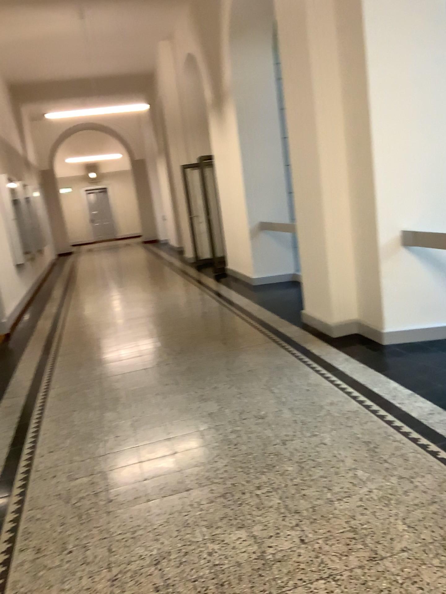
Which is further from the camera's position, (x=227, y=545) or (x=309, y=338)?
(x=309, y=338)

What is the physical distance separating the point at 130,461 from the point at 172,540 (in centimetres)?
79

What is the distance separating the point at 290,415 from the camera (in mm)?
3188

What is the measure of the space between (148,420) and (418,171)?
281 cm

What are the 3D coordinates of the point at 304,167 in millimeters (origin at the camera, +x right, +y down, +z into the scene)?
(746, -1191, 4621)

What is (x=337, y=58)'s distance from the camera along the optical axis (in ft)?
13.7

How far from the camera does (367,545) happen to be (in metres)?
1.98

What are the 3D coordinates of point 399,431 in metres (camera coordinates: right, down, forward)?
(0.98, 0.76, 2.79)

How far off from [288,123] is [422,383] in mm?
2755

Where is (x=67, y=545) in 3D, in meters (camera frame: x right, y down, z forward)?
(-0.70, 1.12, 2.23)

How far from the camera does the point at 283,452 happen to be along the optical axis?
275 centimetres

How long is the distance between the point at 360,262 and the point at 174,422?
7.26ft

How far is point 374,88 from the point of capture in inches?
152

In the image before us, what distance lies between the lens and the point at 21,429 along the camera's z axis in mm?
3498

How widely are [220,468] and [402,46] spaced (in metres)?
3.33

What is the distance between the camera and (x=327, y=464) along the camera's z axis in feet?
8.46

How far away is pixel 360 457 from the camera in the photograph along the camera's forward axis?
2.60m

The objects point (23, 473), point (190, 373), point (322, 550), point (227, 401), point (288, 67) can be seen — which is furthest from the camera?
point (288, 67)

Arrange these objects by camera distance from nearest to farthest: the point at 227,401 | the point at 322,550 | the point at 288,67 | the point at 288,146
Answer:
the point at 322,550 < the point at 227,401 < the point at 288,67 < the point at 288,146

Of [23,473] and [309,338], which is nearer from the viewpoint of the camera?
[23,473]

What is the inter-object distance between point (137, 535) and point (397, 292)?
289 centimetres

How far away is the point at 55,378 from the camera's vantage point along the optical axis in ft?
14.6
